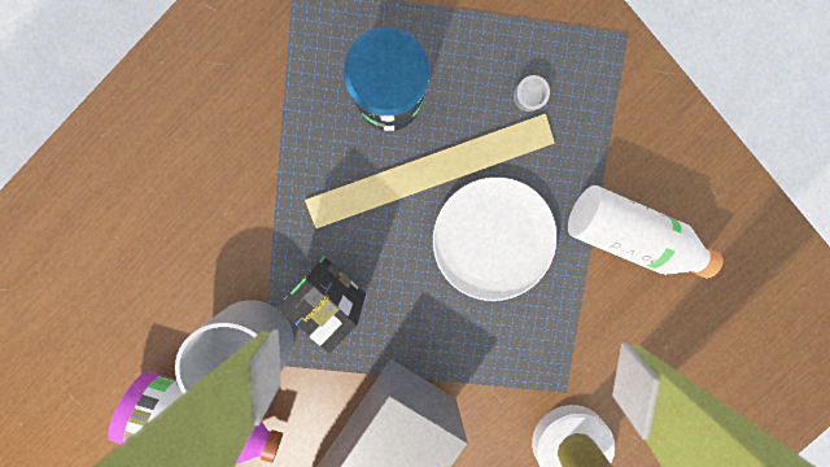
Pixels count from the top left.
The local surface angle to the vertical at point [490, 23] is 90°.
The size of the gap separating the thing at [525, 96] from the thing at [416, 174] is 0.3 inches.
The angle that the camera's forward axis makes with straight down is 8°.
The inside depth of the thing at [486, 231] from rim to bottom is 0.5 inches.
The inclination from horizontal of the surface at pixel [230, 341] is 0°.
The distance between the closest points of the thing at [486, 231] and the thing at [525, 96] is 2.9 inches.
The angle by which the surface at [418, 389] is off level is 90°.
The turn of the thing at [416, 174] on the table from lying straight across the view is 20°.
